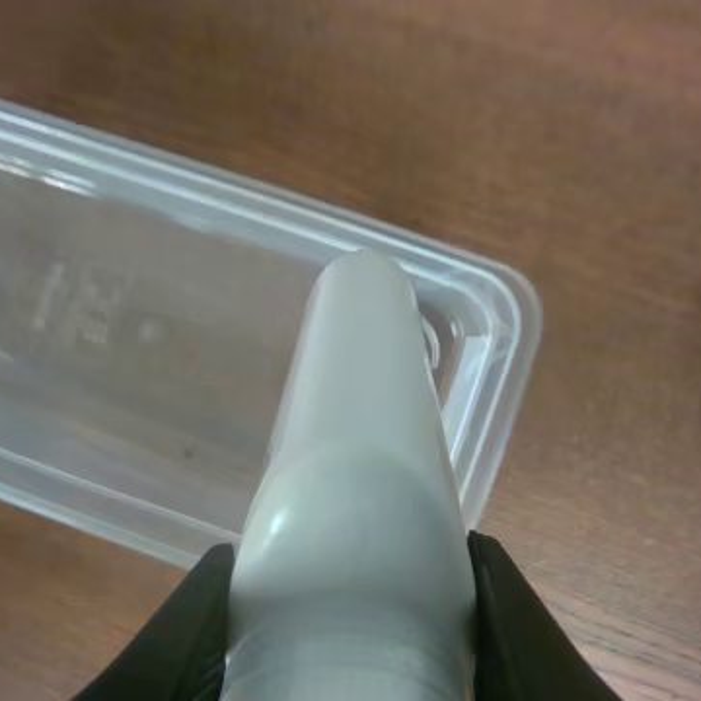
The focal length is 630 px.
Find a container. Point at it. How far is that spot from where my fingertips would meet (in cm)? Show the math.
Where the fingertips would meet: pixel (318, 580), depth ~ 9.5 cm
Container: pixel (34, 332), depth ~ 32.4 cm
Forward = object depth - fingertip depth = 32.4 - 9.5 = 22.9 cm
Right of the fingertips ~ -14.7 cm
Down from the fingertips ~ -4.3 cm
Distance = sqrt(forward**2 + right**2 + down**2) = sqrt(22.9**2 + (-14.7)**2 + (-4.3)**2) = 27.5 cm
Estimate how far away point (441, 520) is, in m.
0.08
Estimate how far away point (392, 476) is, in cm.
8.4
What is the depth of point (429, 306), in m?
0.30
